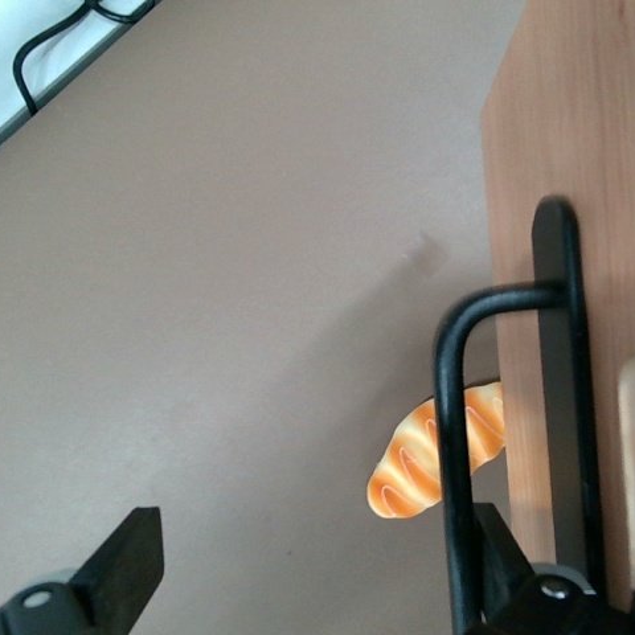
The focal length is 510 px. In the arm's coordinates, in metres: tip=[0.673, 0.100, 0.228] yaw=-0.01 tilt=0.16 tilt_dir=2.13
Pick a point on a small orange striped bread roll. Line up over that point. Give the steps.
Small orange striped bread roll: at (404, 486)
Where the gripper would land: (356, 383)
Offset right in the picture ≈ 0.035 m
Offset up in the picture ≈ -0.073 m
Picture right, in the arm's axes = (cos(yaw), sin(yaw)) = (cos(-0.01), sin(-0.01)) = (1.000, -0.010)
Picture up, in the arm's axes = (-sin(yaw), cos(yaw)) = (0.010, 1.000)
Move = offset right × picture right + offset up × picture up = 0.035 × (1.000, -0.010) + (-0.073) × (0.010, 1.000) = (0.034, -0.073) m
Target = tip + move = (0.673, 0.100) + (0.034, -0.073) = (0.707, 0.027) m
Length of the move = √(0.034² + (-0.073)²) = 0.081 m
Lined up before moving (within 0.02 m)? 0.081 ≥ 0.02, so no
